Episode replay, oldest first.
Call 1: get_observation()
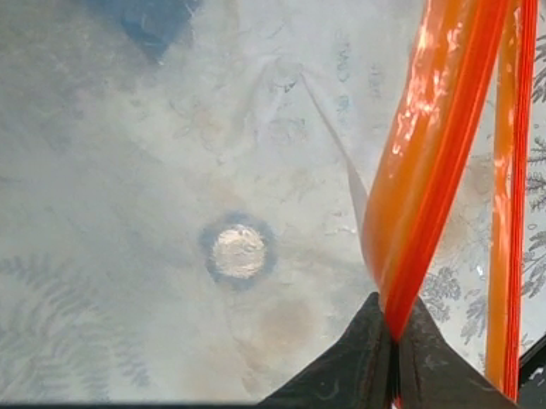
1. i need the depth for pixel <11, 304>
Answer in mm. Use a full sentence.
The camera's distance to pixel <11, 304> comes out to 307 millimeters.
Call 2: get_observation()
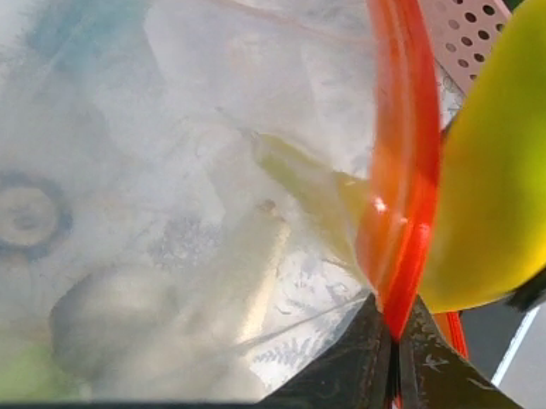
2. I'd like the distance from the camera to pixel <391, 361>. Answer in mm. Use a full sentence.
Pixel <391, 361> has a depth from the camera of 101 millimeters.
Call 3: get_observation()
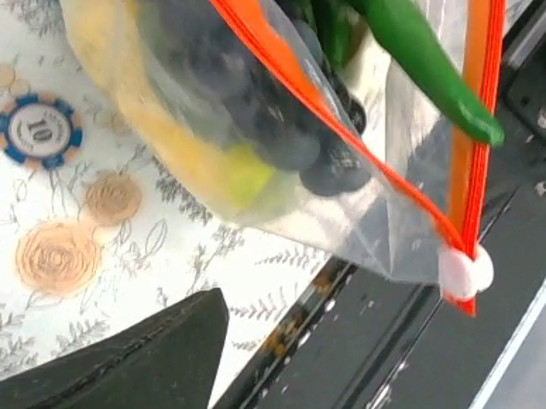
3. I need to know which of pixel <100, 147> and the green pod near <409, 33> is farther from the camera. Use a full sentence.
Looking at pixel <100, 147> and the green pod near <409, 33>, the one further back is pixel <100, 147>.
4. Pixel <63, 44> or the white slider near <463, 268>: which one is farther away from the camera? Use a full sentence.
Between pixel <63, 44> and the white slider near <463, 268>, the one lying at greater depth is pixel <63, 44>.
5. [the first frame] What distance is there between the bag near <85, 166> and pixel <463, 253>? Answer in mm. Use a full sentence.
Going straight from the bag near <85, 166> to pixel <463, 253> covers 212 millimeters.
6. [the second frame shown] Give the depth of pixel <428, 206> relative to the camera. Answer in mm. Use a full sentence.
From the look of it, pixel <428, 206> is 117 millimeters from the camera.
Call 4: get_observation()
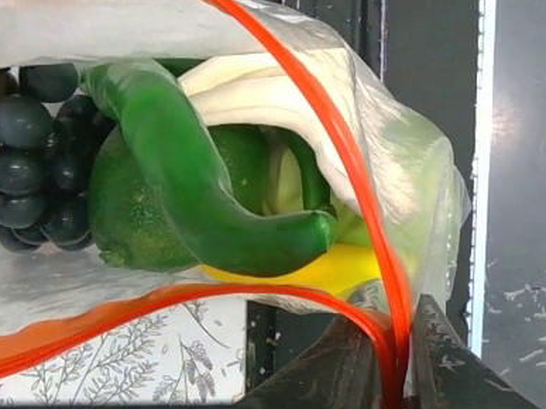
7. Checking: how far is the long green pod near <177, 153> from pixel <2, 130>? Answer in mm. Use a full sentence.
The Euclidean distance from the long green pod near <177, 153> to pixel <2, 130> measures 99 millimeters.
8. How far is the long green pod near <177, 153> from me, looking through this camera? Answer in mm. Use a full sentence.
From where the picture was taken, the long green pod near <177, 153> is about 149 millimeters away.
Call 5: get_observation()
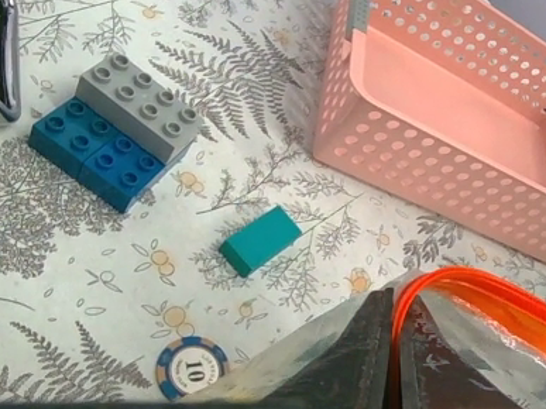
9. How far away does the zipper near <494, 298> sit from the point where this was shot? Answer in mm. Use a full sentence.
The depth of the zipper near <494, 298> is 143 millimeters.
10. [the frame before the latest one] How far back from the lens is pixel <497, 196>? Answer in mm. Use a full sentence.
The range from the camera to pixel <497, 196> is 361 millimeters.
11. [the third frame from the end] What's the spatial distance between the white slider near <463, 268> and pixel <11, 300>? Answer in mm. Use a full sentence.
The segment joining the white slider near <463, 268> and pixel <11, 300> has a length of 251 millimeters.
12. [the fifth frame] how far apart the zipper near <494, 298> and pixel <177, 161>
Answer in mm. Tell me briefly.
Straight-line distance, the zipper near <494, 298> to pixel <177, 161>: 288 millimeters.
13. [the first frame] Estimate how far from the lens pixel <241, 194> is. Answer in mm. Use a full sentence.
Pixel <241, 194> is at a depth of 326 millimeters.
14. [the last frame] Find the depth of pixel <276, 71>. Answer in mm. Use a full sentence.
The camera sees pixel <276, 71> at a depth of 496 millimeters.
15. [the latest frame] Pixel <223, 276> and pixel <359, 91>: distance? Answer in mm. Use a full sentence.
The distance from pixel <223, 276> to pixel <359, 91> is 146 millimeters.
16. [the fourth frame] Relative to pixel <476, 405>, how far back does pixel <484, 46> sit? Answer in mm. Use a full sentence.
The range offset of pixel <484, 46> beyond pixel <476, 405> is 282 millimeters.
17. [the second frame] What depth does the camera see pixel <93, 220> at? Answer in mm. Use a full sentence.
Relative to the camera, pixel <93, 220> sits at a depth of 315 millimeters.
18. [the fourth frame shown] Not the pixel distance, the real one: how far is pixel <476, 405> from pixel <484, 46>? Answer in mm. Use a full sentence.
Going straight from pixel <476, 405> to pixel <484, 46> covers 325 millimeters.
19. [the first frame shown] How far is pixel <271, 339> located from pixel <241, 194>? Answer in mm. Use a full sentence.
Measured point to point, pixel <271, 339> and pixel <241, 194> are 80 millimeters apart.
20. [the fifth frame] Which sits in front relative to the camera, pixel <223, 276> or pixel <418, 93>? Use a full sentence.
Between pixel <223, 276> and pixel <418, 93>, the one that comes first in depth is pixel <223, 276>.
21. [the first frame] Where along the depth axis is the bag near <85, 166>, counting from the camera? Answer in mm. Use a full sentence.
The camera's distance to the bag near <85, 166> comes out to 311 millimeters.
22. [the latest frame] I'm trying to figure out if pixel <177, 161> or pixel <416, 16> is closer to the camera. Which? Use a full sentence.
Between pixel <177, 161> and pixel <416, 16>, the one closer to the camera is pixel <177, 161>.
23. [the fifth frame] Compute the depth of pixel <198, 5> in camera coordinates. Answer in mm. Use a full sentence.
The depth at pixel <198, 5> is 497 millimeters.
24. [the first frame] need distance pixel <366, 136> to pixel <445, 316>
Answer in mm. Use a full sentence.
The direct distance between pixel <366, 136> and pixel <445, 316> works out to 120 millimeters.
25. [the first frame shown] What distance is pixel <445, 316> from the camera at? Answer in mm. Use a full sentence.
The camera sees pixel <445, 316> at a depth of 356 millimeters.
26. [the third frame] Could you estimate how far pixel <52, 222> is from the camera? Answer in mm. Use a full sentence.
Looking through the camera, pixel <52, 222> is about 347 millimeters away.
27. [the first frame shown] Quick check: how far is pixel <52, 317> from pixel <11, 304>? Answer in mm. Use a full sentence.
The direct distance between pixel <52, 317> and pixel <11, 304> works out to 18 millimeters.
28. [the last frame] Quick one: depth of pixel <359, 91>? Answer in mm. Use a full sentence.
Seen from the camera, pixel <359, 91> lies at a depth of 394 millimeters.
